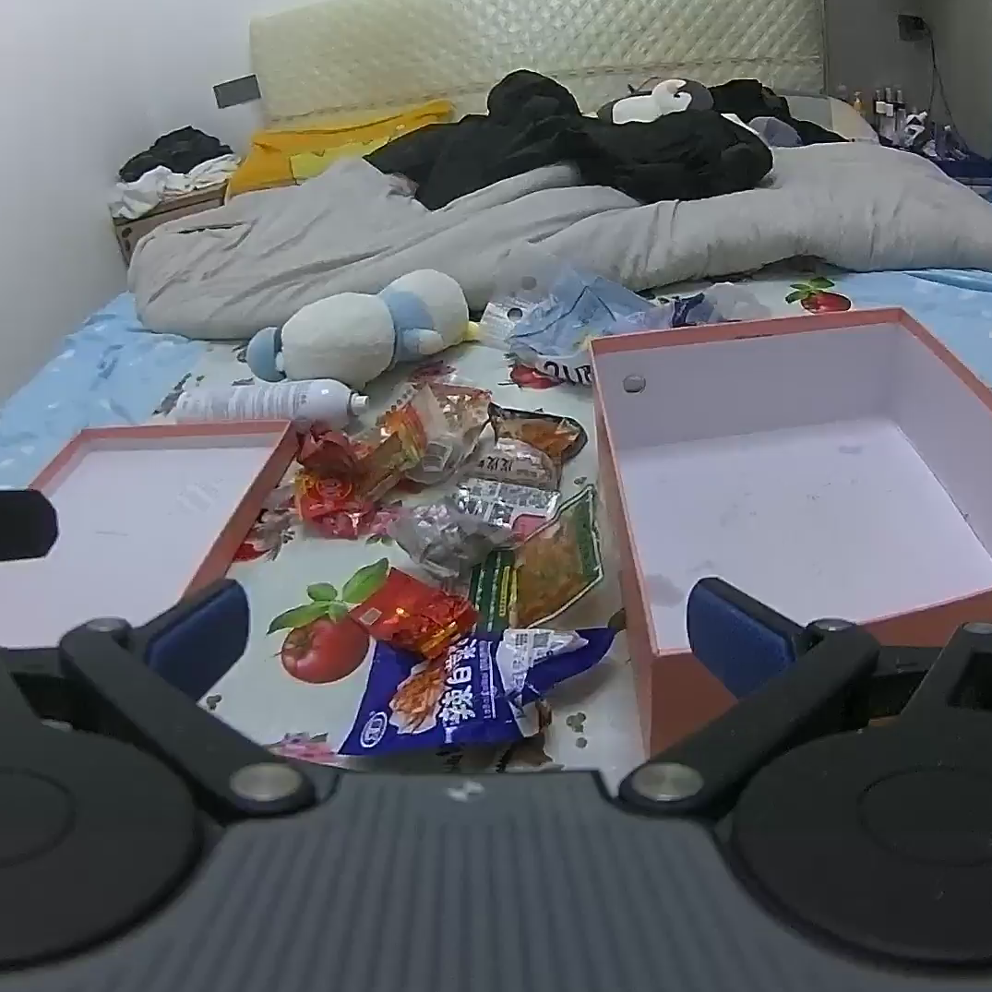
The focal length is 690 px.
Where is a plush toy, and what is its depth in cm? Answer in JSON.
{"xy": [347, 335], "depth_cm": 72.6}
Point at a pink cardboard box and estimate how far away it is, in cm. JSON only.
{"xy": [829, 464], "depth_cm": 55.0}
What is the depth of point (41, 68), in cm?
152.7
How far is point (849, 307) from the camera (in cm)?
76.7
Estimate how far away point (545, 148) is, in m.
1.073
